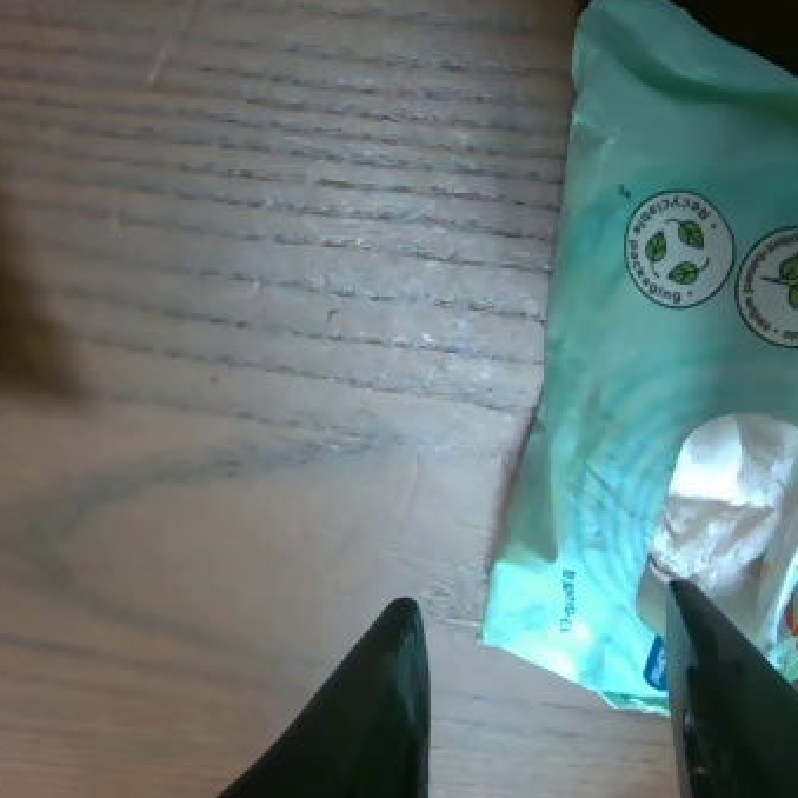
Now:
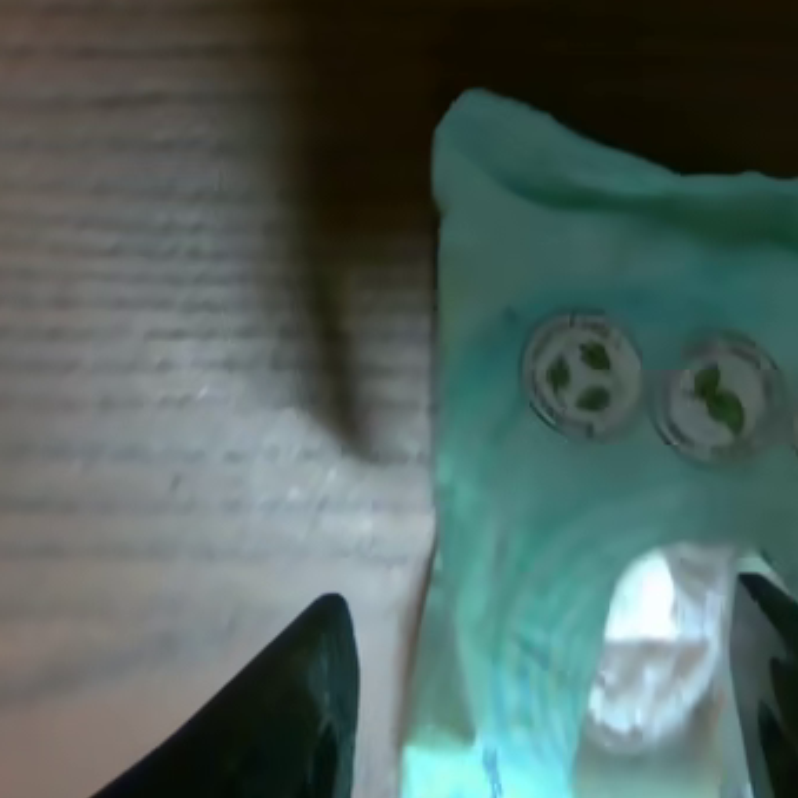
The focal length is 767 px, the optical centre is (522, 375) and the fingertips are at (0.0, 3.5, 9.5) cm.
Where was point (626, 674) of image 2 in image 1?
[692, 526]
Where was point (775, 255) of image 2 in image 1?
out of view
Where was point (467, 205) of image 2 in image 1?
[598, 88]
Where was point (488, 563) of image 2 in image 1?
[581, 412]
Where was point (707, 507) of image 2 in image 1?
[773, 384]
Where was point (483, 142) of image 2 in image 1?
[618, 32]
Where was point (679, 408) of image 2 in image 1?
[760, 291]
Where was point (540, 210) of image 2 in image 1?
[662, 98]
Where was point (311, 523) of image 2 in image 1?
[439, 364]
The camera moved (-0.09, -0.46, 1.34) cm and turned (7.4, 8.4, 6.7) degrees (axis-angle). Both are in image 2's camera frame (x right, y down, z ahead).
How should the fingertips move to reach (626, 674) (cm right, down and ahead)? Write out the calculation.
Same point in image 1: (692, 526)
Lens distortion: small
With the camera's turn undone = (692, 526) rotated by (-7.4, -8.4, -6.7) degrees = (603, 612)
Parallax in y = 612 - 674 = -62 px
Pixels from centre = 612 - 375 = 237 px
Depth = (focal length * move down - pixels from centre * move ahead) / parallax = (767 * (-0.46) - 237 * 1.34) / (-62) = (-352.82 - 317.58) / (-62) = -670.4 / (-62) = 10.8 cm
Right of the camera = (x - centre x) * depth / focal length = (626 - 522) * 10.8 / 767 = 1.5 cm
Down from the camera = (y - centre y) * depth / focal length = (674 - 375) * 10.8 / 767 = 4.2 cm
From the fingertips = (right, down, depth) - fingertips = (1.5, 4.2, 10.8) - (0.0, 3.5, 9.5) = (1.5, 0.7, 1.3) cm
Would the fingertips close on that exact spot? maybe
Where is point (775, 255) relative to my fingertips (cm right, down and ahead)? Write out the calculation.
Same point in image 1: out of view, so can't triangulate
Depth: about 8.9 cm
Right of the camera = (x - centre x) * depth / focal length = (775 - 522) * 8.9 / 767 = 2.9 cm
Down from the camera = (y - centre y) * depth / focal length = (255 - 375) * 8.9 / 767 = -1.4 cm
From the fingertips = (right, down, depth) - fingertips = (2.9, -1.4, 8.9) - (0.0, 3.5, 9.5) = (2.9, -4.9, -0.6) cm
Would the fingertips close on that exact spot? no
